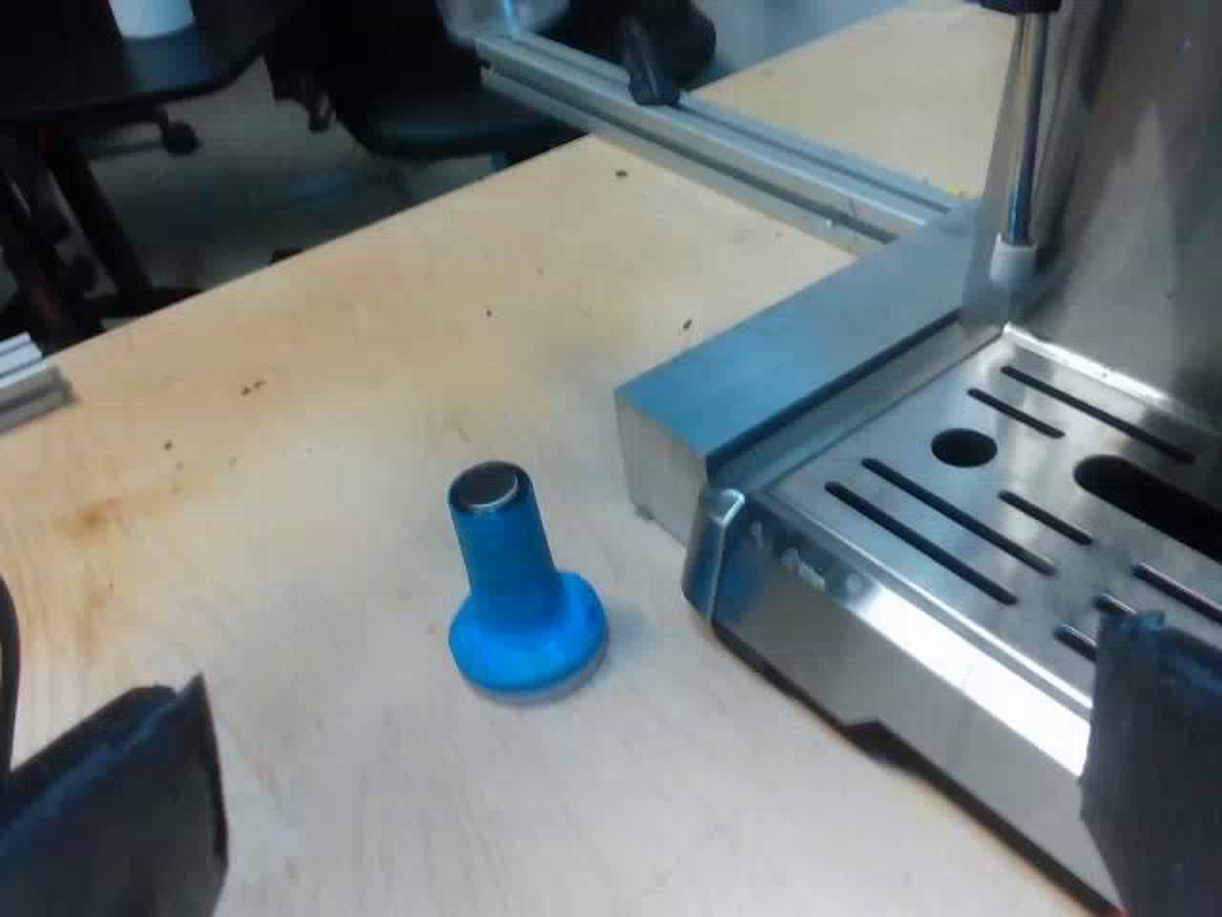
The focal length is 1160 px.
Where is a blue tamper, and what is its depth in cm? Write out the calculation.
Position in the image: (527, 631)
Edge pixels: (527, 476), (527, 700)
Apparent size = 700 - 476 = 224 px
Physical size ≈ 7.1 cm
Depth = focal length * physical size / apparent size = 1160 * 7.1 / 224 = 36.8 cm
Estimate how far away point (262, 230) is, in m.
2.245
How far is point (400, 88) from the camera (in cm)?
139.2
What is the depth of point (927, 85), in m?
0.683
